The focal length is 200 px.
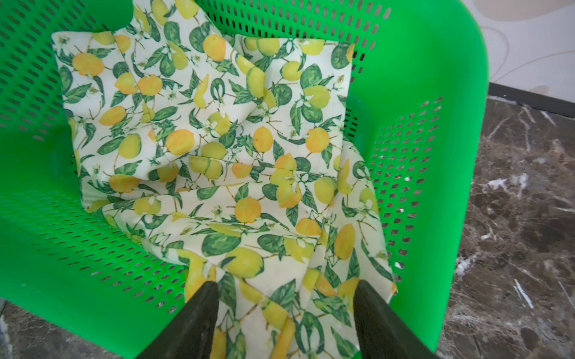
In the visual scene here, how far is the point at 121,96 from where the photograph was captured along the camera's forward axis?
0.639ft

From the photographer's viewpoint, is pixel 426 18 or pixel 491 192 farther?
pixel 491 192

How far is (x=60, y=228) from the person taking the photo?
0.480 feet

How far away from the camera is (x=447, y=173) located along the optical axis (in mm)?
114

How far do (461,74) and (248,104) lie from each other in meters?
0.157

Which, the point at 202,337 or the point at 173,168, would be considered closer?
the point at 202,337

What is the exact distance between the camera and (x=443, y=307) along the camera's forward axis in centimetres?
10.0

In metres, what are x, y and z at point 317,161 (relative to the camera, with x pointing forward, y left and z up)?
(0.186, -0.030, 0.015)

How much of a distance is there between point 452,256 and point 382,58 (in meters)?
0.154

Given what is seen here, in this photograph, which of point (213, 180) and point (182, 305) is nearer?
point (182, 305)

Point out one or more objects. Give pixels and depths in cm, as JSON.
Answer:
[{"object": "basket", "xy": [436, 155], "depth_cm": 12.6}]

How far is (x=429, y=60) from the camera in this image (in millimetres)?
147

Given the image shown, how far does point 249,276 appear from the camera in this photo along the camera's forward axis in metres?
0.104

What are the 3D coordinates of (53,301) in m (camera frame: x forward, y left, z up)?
(0.101, 0.116, -0.057)

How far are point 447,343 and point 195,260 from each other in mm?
234

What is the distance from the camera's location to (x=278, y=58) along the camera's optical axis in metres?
0.195

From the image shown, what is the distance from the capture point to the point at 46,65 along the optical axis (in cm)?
19.2

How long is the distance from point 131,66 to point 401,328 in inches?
11.01
